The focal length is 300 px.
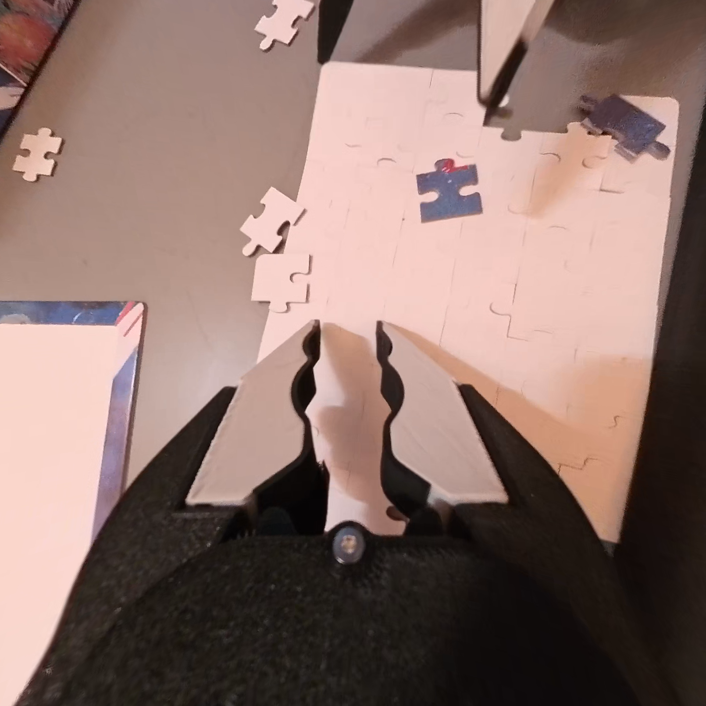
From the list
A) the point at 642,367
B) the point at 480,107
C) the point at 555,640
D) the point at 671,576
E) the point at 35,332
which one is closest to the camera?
the point at 555,640

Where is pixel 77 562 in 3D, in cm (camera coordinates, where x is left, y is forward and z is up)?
(15.2, 16.3, -11.5)

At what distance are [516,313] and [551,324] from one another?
0.02 m

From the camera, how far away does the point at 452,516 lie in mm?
64

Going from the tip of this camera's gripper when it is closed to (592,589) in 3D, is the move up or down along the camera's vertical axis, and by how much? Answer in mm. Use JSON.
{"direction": "down", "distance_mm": 54}

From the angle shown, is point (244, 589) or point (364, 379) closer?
point (244, 589)

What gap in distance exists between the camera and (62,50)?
212mm

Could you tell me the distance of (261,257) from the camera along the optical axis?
17.0cm

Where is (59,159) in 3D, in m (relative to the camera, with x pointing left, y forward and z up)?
(0.198, 0.200, 0.131)

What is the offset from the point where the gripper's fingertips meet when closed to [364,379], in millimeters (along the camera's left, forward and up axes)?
(-6, 3, -28)

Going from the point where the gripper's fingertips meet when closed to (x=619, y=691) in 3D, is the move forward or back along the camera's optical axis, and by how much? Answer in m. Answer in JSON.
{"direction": "back", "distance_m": 0.115}

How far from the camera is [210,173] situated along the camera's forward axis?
0.18 m

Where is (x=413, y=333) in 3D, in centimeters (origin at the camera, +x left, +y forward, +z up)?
(-3.2, 15.5, 1.0)

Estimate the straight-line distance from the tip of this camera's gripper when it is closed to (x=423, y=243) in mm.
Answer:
59

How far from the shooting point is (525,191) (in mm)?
156

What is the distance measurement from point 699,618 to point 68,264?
0.35 m

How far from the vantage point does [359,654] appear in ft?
0.13

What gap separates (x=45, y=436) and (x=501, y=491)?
24.2cm

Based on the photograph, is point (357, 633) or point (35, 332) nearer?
point (357, 633)

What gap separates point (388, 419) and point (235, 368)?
88mm

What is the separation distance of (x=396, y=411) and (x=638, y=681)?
7.2cm

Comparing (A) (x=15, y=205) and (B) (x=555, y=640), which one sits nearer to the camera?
(B) (x=555, y=640)

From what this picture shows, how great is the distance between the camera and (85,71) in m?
0.21

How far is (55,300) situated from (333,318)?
0.590ft

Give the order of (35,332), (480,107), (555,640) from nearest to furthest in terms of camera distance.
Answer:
1. (555,640)
2. (480,107)
3. (35,332)

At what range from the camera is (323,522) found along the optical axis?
0.15 m

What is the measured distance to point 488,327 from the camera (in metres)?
0.15
